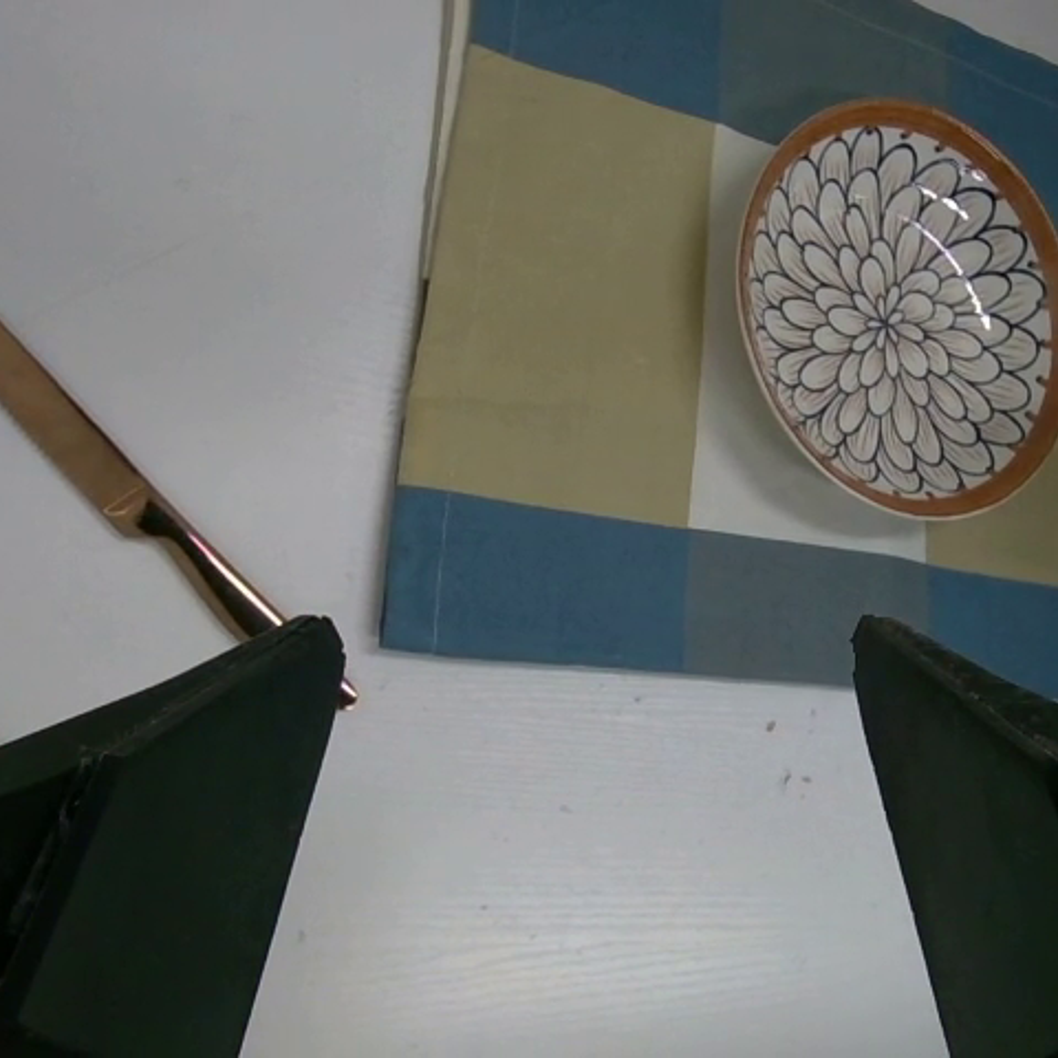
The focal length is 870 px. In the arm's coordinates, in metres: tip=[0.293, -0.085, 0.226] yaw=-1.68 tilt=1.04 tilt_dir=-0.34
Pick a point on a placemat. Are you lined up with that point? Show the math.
Placemat: pixel (609, 508)
Spot straight below the gripper: (417, 633)
Offset right in the picture ≈ 0.082 m
Offset up in the picture ≈ 0.054 m
Picture right, in the arm's axes = (cos(yaw), sin(yaw)) = (cos(-1.68), sin(-1.68)) = (-0.109, -0.994)
Picture up, in the arm's axes = (-sin(yaw), cos(yaw)) = (0.994, -0.109)
Move = offset right × picture right + offset up × picture up = 0.082 × (-0.109, -0.994) + 0.054 × (0.994, -0.109) = (0.045, -0.087) m
Target = tip + move = (0.293, -0.085) + (0.045, -0.087) = (0.338, -0.172) m
Distance to move = √(0.045² + (-0.087)²) = 0.098 m
Lined up (within 0.02 m)? 0.098 ≥ 0.02, so no
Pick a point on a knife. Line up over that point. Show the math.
Knife: pixel (36, 402)
Spot straight below the gripper: (417, 633)
Offset right in the picture ≈ -0.136 m
Offset up in the picture ≈ 0.082 m
Picture right, in the arm's axes = (cos(yaw), sin(yaw)) = (cos(-1.68), sin(-1.68)) = (-0.109, -0.994)
Picture up, in the arm's axes = (-sin(yaw), cos(yaw)) = (0.994, -0.109)
Move = offset right × picture right + offset up × picture up = -0.136 × (-0.109, -0.994) + 0.082 × (0.994, -0.109) = (0.096, 0.126) m
Target = tip + move = (0.293, -0.085) + (0.096, 0.126) = (0.389, 0.041) m
Distance to move = √(0.096² + 0.126²) = 0.158 m
Already lined up (within 0.02 m)? 0.158 ≥ 0.02, so no
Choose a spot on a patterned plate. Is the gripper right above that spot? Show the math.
Patterned plate: pixel (909, 309)
Spot straight below the gripper: (417, 633)
Offset right in the picture ≈ 0.243 m
Offset up in the picture ≈ 0.166 m
Picture right, in the arm's axes = (cos(yaw), sin(yaw)) = (cos(-1.68), sin(-1.68)) = (-0.109, -0.994)
Picture up, in the arm's axes = (-sin(yaw), cos(yaw)) = (0.994, -0.109)
Move = offset right × picture right + offset up × picture up = 0.243 × (-0.109, -0.994) + 0.166 × (0.994, -0.109) = (0.139, -0.260) m
Target = tip + move = (0.293, -0.085) + (0.139, -0.260) = (0.432, -0.345) m
Distance to move = √(0.139² + (-0.260)²) = 0.295 m
Lined up (within 0.02 m)? 0.295 ≥ 0.02, so no
